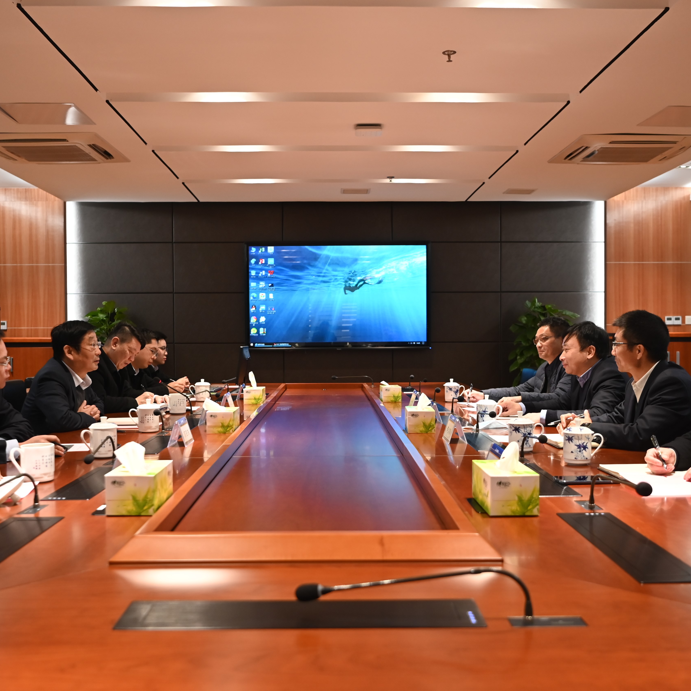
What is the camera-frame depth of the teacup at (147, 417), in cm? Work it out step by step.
Opposite edges: (128, 412), (162, 412)
Actual size across the view: about 14.7 cm
Size in pixels = 162 - 128 = 34 px
Focal length: about 730 px
Depth = focal length * actual size / size in pixels = 730 * 14.7 / 34 = 315.6 cm
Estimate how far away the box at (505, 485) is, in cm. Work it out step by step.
Opposite edges: (472, 487), (539, 487)
Actual size across the view: about 16.3 cm
Size in pixels = 539 - 472 = 67 px
Depth = focal length * actual size / size in pixels = 730 * 16.3 / 67 = 177.6 cm
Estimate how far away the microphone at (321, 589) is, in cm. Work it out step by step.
Opposite edges: (299, 585), (532, 601)
Actual size across the view: about 33.7 cm
Size in pixels = sqrt((532 - 299)^2 + (601 - 585)^2) = 234 px
Depth = focal length * actual size / size in pixels = 730 * 33.7 / 234 = 105.1 cm
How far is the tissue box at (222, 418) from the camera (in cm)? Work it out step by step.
Opposite edges: (206, 420), (240, 420)
Actual size across the view: about 15.2 cm
Size in pixels = 240 - 206 = 34 px
Depth = focal length * actual size / size in pixels = 730 * 15.2 / 34 = 326.4 cm
